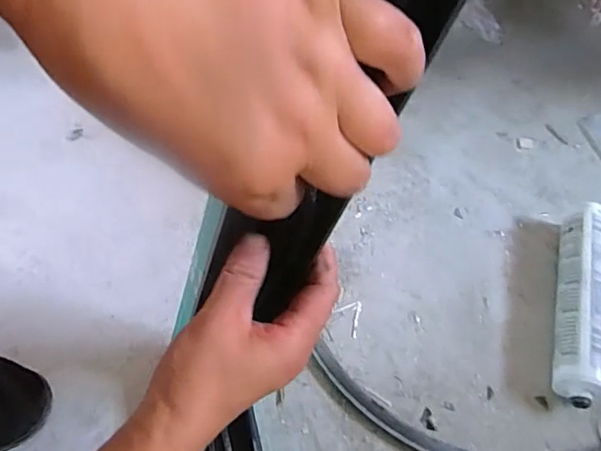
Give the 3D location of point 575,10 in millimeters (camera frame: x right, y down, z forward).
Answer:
(461, -361, 908)

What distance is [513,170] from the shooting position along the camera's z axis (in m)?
0.708

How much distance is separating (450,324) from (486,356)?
47 mm

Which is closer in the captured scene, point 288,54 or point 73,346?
point 288,54

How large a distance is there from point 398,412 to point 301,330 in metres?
0.261

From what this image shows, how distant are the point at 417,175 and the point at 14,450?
1.710 ft

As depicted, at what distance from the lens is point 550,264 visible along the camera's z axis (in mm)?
626

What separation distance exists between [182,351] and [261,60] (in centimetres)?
17.5

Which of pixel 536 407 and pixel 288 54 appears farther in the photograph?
pixel 536 407

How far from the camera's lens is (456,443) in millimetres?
505

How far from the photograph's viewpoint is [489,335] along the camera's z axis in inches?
22.49

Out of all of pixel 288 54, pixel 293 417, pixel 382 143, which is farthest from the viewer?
pixel 293 417

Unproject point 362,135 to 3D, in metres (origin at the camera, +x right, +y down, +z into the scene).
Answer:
(0.022, -0.032, 0.194)

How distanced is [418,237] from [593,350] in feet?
0.691

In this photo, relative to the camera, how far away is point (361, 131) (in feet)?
0.633

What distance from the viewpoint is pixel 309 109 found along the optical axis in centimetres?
17.7

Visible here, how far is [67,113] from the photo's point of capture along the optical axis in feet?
2.291

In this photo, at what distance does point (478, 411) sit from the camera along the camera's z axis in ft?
1.727

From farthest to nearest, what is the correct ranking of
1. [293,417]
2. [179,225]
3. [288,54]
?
1. [179,225]
2. [293,417]
3. [288,54]

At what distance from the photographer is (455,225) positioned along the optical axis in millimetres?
648

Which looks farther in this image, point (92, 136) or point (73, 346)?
point (92, 136)

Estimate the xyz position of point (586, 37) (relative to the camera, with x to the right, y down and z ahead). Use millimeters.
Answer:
(472, -309, 895)

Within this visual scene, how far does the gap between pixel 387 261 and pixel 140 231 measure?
0.920ft
